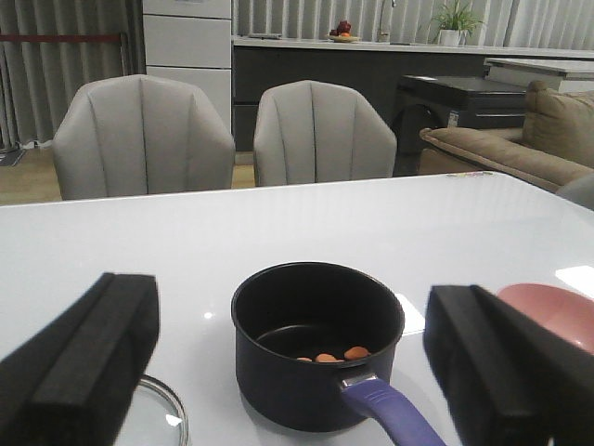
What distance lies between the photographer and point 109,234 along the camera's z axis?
752 mm

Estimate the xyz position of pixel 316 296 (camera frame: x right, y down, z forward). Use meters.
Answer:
(0.021, 0.109, 0.524)

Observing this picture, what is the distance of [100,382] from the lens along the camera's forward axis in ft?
0.26

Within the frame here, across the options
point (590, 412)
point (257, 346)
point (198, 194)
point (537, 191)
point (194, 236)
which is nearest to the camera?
point (590, 412)

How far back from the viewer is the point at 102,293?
102 millimetres

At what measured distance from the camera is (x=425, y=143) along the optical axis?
2042 mm

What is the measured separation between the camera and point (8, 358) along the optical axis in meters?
0.08

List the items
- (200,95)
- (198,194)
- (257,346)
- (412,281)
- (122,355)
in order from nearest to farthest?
(122,355) < (257,346) < (412,281) < (198,194) < (200,95)

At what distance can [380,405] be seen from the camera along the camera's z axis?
12.65 inches

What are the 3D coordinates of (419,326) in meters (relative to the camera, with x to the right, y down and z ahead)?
(0.149, 0.152, 0.561)

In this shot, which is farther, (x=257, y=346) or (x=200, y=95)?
(x=200, y=95)

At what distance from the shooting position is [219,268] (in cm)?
67.0

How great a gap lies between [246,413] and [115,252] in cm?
37.8

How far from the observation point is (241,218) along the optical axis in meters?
0.84

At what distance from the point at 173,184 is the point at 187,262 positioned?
0.74 meters

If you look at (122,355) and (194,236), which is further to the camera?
(194,236)

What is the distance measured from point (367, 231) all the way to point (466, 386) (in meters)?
0.74

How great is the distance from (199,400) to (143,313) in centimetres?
37.8

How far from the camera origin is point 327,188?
102.1cm

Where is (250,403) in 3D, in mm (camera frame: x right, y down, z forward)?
(-45, 189, 429)

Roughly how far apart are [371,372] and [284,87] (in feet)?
3.93

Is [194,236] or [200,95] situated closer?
[194,236]

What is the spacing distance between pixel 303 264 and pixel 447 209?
0.53 meters
